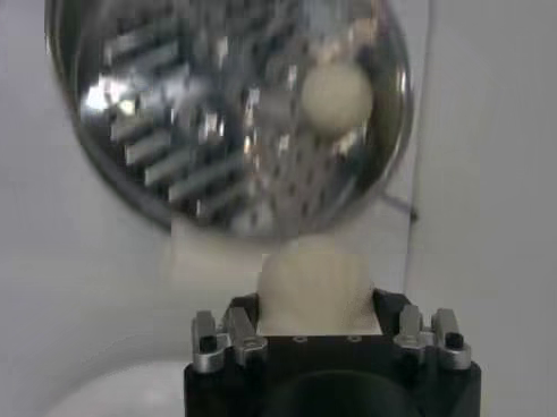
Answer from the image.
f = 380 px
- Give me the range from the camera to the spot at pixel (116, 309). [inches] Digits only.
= 17.1
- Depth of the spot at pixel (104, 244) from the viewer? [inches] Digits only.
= 17.4
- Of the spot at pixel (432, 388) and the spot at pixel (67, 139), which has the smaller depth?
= spot at pixel (432, 388)
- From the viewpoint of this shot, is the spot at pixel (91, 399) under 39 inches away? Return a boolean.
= True
